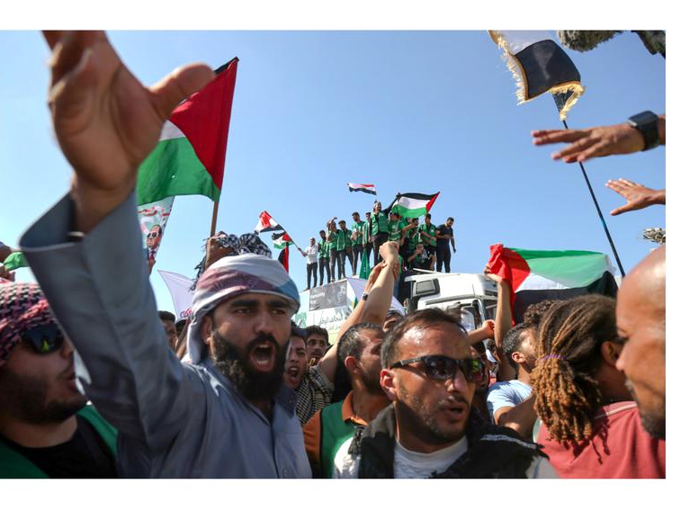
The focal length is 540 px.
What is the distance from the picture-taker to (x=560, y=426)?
8.01 ft

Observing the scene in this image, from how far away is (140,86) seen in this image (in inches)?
47.4

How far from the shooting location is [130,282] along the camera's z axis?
4.37 feet

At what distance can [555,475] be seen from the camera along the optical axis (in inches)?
83.8

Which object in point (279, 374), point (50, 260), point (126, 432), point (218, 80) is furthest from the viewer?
point (218, 80)

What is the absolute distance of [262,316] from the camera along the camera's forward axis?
211 centimetres

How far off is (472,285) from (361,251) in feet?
18.3

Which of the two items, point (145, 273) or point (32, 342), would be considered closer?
point (145, 273)

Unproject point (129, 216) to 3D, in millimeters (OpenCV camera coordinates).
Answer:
(-509, -94, 1294)

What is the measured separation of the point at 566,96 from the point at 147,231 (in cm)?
332

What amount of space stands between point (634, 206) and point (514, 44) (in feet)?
4.75

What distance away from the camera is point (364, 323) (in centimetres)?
364

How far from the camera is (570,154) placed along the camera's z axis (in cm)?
172

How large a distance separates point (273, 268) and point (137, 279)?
35.3 inches

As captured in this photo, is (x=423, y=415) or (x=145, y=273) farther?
(x=423, y=415)

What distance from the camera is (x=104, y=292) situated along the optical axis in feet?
4.27

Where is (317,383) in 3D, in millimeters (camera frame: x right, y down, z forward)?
(-164, 894, 3777)

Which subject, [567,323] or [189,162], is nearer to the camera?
[567,323]

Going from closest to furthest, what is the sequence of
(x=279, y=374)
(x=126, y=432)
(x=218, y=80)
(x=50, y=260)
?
(x=50, y=260) < (x=126, y=432) < (x=279, y=374) < (x=218, y=80)

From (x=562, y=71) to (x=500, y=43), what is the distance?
2.20 feet

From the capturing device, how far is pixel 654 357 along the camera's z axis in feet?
5.73

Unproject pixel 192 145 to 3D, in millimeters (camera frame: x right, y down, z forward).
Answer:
(-1261, -941, 4606)

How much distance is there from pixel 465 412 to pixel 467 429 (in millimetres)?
71
